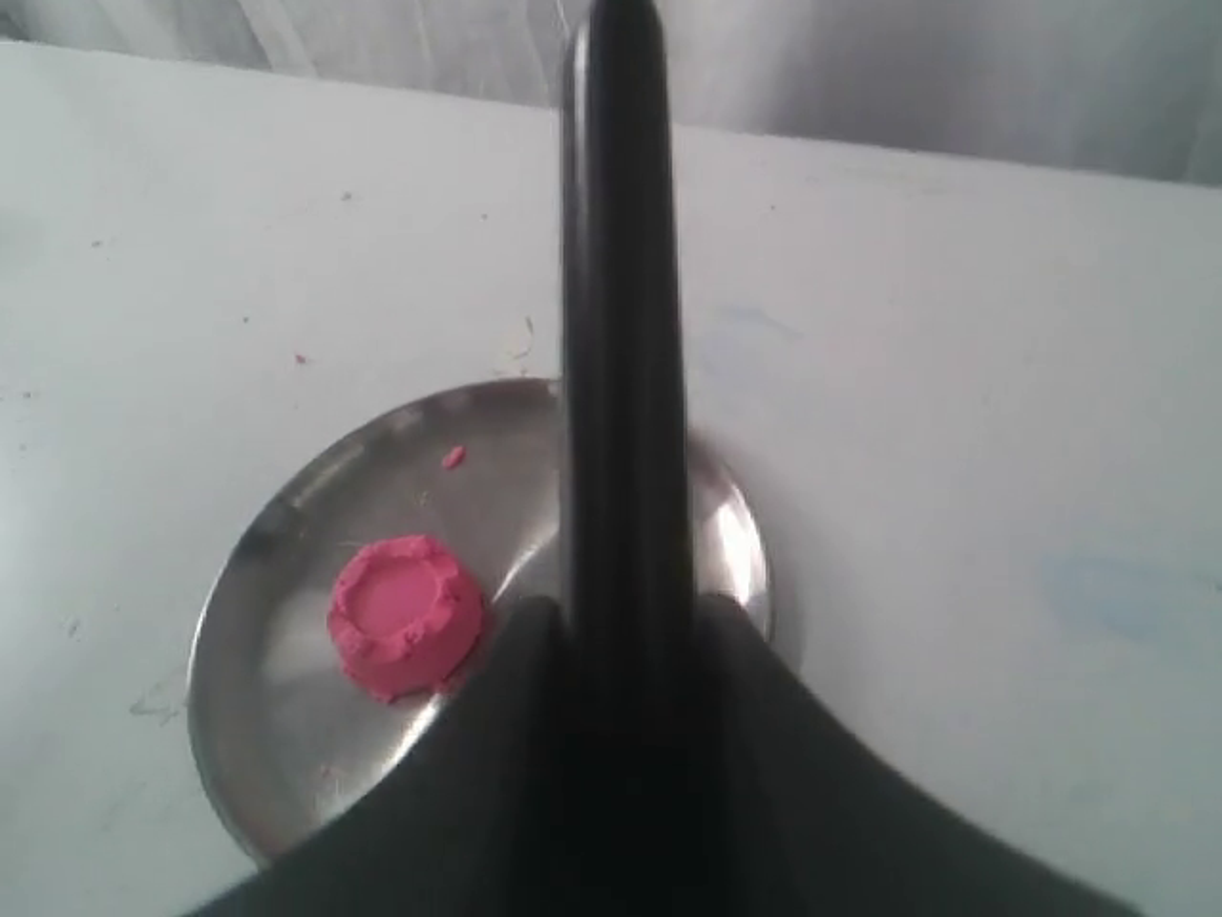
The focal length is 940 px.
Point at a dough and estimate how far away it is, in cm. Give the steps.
Location: (401, 618)
Edge pixels: (347, 673), (459, 561)
Apparent span = sqrt((459 - 347)**2 + (673 - 561)**2) = 158 px
Real span ~ 6.6 cm
Depth = focal length * real span / apparent span = 940 * 6.6 / 158 = 39.3 cm
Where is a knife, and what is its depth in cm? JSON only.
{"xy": [621, 287], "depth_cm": 10.9}
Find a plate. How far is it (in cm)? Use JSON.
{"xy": [287, 554], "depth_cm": 45.4}
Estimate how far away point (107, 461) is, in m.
0.531
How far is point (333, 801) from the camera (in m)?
0.376
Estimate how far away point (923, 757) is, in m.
0.364
